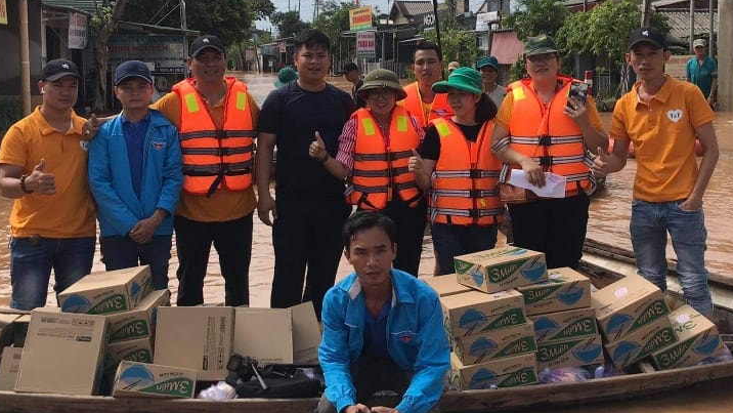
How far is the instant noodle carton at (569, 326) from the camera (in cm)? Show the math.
Edges: (533, 331), (596, 321)
Actual size ≈ 32.6 cm
Size in the image = √((596 - 533)² + (331 - 321)²) = 64 px
Focal length ≈ 750 px
Distance = focal length · actual size / size in the image = 750 · 32.6 / 64 = 382.0 cm
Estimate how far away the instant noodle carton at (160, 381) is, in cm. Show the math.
Edges: (114, 377), (196, 381)
Actual size ≈ 38.2 cm
Size in the image = √((196 - 114)² + (381 - 377)²) = 82 px
Distance = focal length · actual size / size in the image = 750 · 38.2 / 82 = 349.4 cm
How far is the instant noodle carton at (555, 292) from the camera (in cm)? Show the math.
Edges: (522, 296), (591, 284)
Actual size ≈ 35.5 cm
Size in the image = √((591 - 522)² + (296 - 284)²) = 70 px
Distance = focal length · actual size / size in the image = 750 · 35.5 / 70 = 380.4 cm
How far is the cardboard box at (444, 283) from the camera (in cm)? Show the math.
Edges: (420, 279), (469, 288)
Actual size ≈ 26.0 cm
Size in the image = √((469 - 420)² + (288 - 279)²) = 50 px
Distance = focal length · actual size / size in the image = 750 · 26.0 / 50 = 390.0 cm
